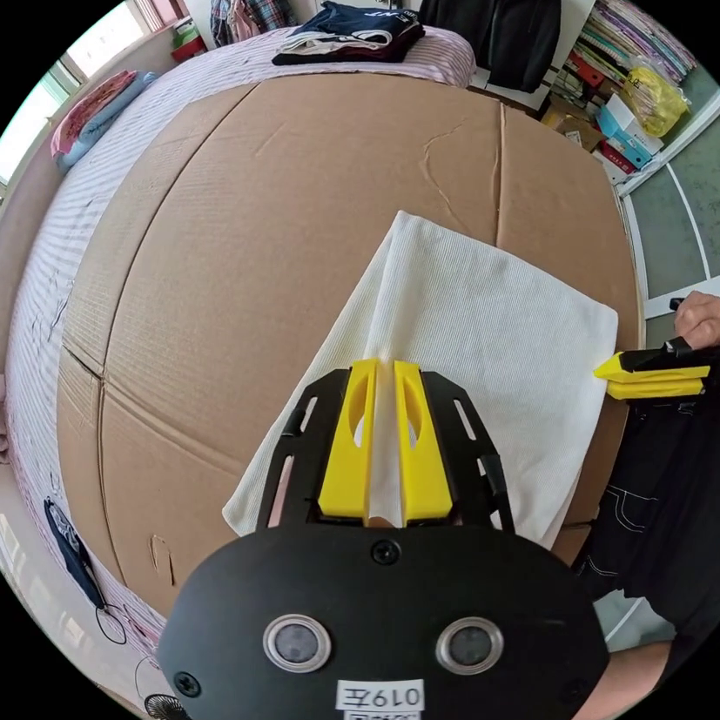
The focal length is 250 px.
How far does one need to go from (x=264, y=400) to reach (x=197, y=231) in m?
0.34

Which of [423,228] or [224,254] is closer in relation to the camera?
[423,228]

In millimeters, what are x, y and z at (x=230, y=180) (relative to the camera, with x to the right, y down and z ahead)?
(-257, -344, 364)

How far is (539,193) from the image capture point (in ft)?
1.03

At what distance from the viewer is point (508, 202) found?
0.32 m

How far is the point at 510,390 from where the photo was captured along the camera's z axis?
0.891 ft

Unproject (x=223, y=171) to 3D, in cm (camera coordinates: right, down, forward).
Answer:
(-28.6, -38.0, 36.9)

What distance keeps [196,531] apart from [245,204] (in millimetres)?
572

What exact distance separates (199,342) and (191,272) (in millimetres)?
129

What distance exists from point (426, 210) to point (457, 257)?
0.11 meters

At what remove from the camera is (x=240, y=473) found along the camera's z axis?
1.024ft

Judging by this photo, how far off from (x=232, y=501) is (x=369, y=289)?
343 millimetres

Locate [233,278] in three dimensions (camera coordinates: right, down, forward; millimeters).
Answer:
(-195, -125, 339)

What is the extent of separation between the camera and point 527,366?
10.67 inches

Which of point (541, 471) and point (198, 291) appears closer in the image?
point (541, 471)

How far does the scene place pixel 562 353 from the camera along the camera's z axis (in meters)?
0.26

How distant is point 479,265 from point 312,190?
0.29 meters

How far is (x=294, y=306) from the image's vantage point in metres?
0.33

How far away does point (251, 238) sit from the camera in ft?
1.13

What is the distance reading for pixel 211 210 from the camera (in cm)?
35.9

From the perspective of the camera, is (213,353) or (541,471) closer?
(541,471)
